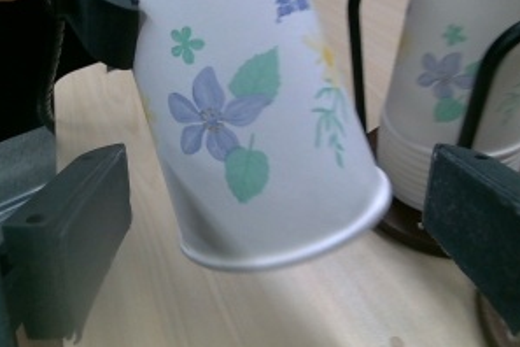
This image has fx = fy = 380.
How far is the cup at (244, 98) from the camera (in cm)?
10.4
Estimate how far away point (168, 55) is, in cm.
9.7
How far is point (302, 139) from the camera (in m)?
0.097
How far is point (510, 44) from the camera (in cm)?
12.5
